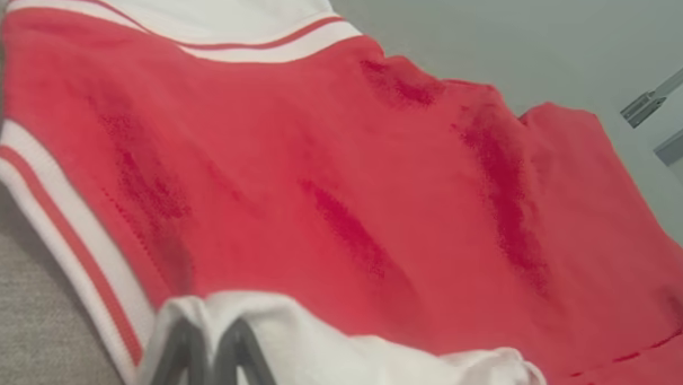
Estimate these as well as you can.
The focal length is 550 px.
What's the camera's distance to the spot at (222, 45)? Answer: That's 22.2 cm.
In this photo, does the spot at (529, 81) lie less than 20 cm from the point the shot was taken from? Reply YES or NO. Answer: NO
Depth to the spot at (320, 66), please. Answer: It's roughly 24.5 cm from the lens.
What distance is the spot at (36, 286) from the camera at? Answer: It's about 12.1 cm away.
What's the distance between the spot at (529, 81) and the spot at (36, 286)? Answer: 45.2 cm
